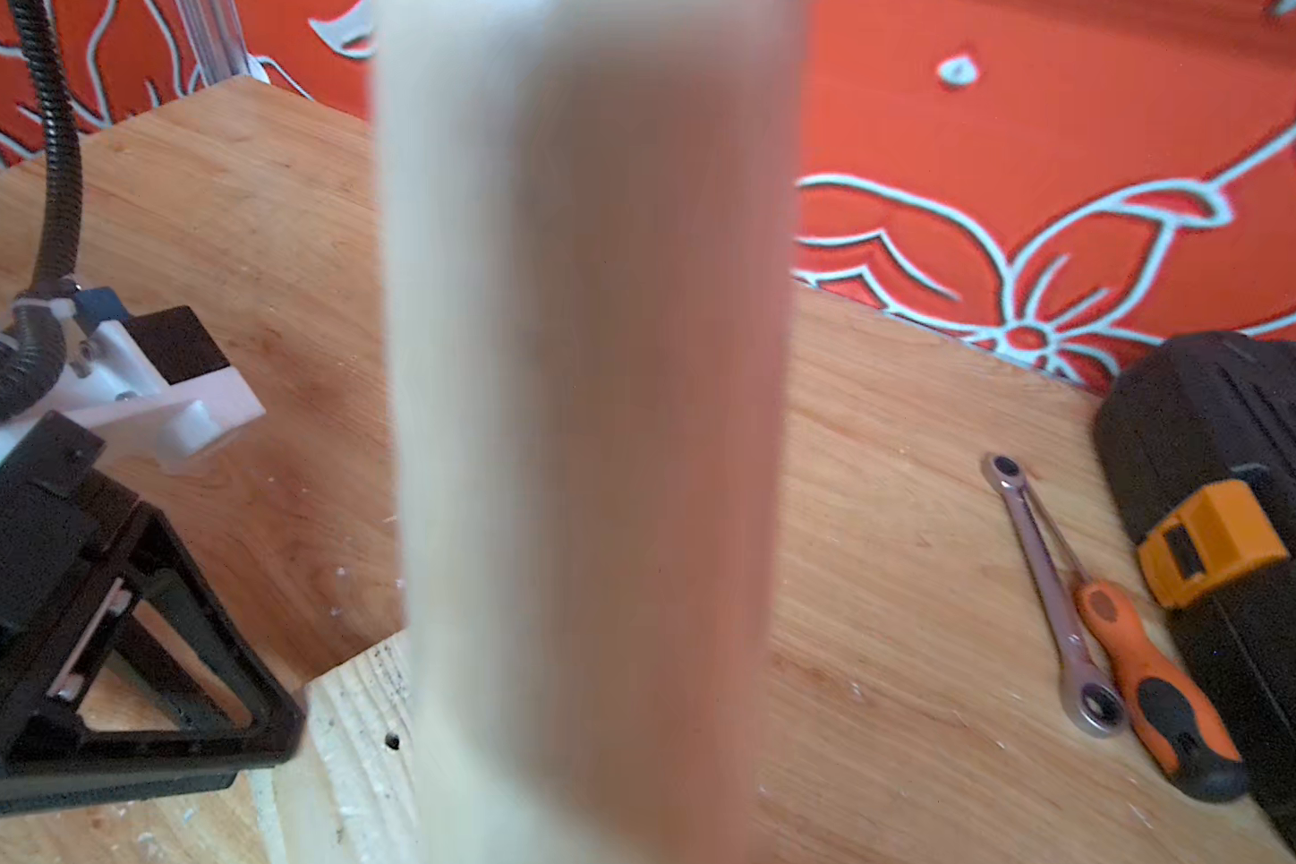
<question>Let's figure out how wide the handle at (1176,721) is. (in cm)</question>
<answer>2.7 cm</answer>
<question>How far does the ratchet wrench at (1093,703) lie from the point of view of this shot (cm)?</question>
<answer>26.0 cm</answer>
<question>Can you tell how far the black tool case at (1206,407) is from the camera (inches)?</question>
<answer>11.4 in</answer>
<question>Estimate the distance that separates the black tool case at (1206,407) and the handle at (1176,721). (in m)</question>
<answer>0.145 m</answer>
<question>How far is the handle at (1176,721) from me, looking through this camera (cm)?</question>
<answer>23.8 cm</answer>
